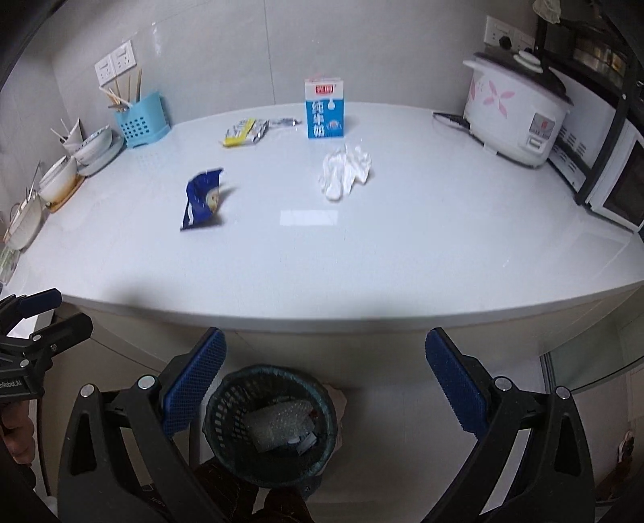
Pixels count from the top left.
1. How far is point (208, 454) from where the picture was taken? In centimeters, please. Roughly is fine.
73 centimeters
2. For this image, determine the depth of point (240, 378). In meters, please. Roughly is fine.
0.48 meters
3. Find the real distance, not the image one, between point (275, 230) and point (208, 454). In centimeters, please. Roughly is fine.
107 centimeters
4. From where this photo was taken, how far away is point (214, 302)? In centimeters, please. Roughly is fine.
23 centimeters
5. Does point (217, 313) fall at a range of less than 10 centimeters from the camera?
no
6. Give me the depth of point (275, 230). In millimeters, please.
280 millimeters
